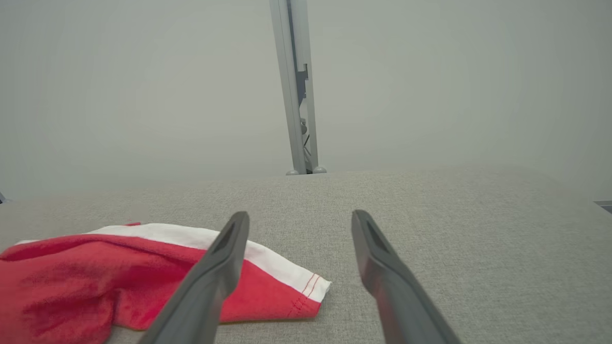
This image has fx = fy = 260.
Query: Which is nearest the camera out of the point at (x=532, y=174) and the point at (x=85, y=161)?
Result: the point at (x=532, y=174)
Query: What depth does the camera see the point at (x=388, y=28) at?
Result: 0.582 m
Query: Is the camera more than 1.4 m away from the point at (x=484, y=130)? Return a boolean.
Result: false
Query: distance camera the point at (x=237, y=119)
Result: 0.667 m
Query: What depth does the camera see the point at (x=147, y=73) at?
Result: 0.617 m
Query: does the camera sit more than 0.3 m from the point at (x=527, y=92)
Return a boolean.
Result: true
